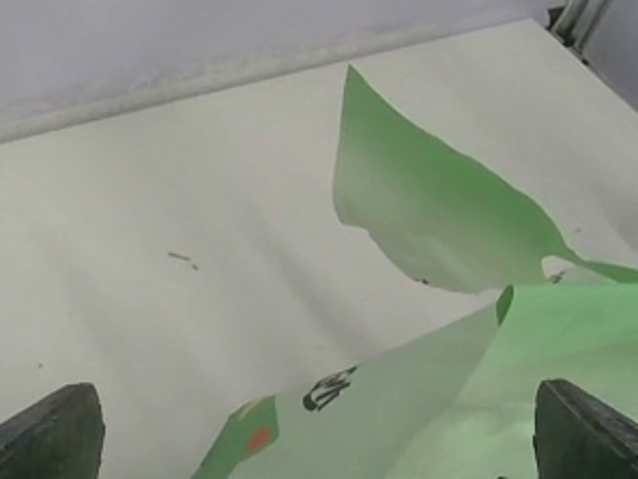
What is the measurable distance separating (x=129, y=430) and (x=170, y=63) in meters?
0.297

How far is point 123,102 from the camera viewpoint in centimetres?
63.7

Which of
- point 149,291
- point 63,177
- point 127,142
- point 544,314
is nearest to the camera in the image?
point 544,314

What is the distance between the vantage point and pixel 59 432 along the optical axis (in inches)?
4.81

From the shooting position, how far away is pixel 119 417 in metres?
0.477

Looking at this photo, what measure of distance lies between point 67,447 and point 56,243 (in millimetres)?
443

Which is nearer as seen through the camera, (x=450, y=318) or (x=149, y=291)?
(x=149, y=291)

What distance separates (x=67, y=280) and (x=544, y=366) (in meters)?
0.400

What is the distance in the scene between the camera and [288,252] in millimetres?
591

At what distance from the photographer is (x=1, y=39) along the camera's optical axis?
542mm

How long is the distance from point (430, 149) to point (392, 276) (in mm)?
302

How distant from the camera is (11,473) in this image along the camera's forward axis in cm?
10.4

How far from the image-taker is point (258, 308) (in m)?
0.552

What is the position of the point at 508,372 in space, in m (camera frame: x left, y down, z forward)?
(-0.042, 0.030, 0.186)

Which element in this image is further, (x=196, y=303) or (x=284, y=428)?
(x=196, y=303)

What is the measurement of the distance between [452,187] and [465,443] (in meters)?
0.122

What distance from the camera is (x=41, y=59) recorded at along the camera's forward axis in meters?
0.571

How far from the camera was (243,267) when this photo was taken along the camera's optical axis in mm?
573

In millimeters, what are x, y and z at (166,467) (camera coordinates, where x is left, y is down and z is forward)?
(86, 128, 464)

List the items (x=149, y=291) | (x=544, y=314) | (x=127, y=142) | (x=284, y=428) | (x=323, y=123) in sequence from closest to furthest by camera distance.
(x=544, y=314) < (x=284, y=428) < (x=149, y=291) < (x=127, y=142) < (x=323, y=123)

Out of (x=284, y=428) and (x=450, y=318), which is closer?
(x=284, y=428)

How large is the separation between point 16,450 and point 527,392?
128 millimetres

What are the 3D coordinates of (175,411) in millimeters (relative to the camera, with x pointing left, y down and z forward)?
(85, 101, 489)
